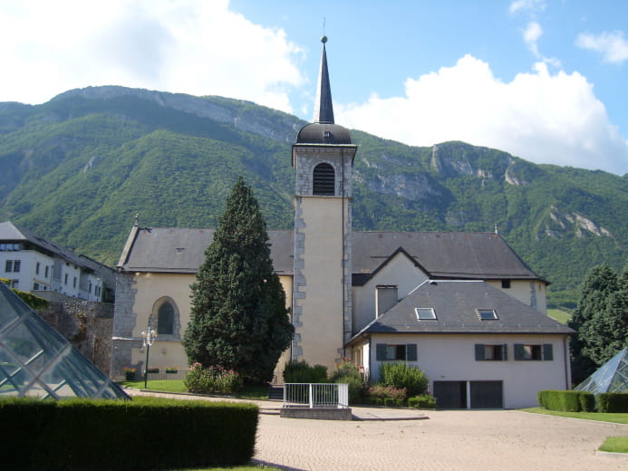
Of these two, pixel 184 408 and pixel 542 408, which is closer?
pixel 184 408

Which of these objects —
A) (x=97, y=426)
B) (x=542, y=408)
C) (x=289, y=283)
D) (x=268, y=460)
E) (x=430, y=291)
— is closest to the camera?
(x=97, y=426)

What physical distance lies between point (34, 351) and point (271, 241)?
3157 centimetres

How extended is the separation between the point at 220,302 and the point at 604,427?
61.1ft

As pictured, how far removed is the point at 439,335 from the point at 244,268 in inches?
409

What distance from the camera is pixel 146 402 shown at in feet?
39.4

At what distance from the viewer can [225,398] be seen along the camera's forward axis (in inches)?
1099

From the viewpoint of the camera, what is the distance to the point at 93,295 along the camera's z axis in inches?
2982

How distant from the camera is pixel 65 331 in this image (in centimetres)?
4169

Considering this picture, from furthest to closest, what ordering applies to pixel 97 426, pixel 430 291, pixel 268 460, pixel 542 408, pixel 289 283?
pixel 289 283, pixel 430 291, pixel 542 408, pixel 268 460, pixel 97 426

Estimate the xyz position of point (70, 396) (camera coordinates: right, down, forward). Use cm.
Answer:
(-453, 299, 1189)

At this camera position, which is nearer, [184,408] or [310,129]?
[184,408]

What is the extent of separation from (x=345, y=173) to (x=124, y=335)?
55.8 ft

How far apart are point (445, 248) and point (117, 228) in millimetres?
49554

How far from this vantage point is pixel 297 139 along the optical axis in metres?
38.0

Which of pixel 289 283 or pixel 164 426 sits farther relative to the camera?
pixel 289 283

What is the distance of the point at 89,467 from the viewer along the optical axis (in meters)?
10.8

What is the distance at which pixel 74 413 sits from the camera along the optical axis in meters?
10.9

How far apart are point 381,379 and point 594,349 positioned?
65.3ft

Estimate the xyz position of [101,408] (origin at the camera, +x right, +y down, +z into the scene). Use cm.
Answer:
(-369, 301, 1113)

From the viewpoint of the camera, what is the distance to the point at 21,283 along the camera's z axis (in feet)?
198

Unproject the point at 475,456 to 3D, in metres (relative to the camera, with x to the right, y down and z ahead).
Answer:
(3.68, 5.03, 14.58)

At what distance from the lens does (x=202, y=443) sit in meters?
12.0
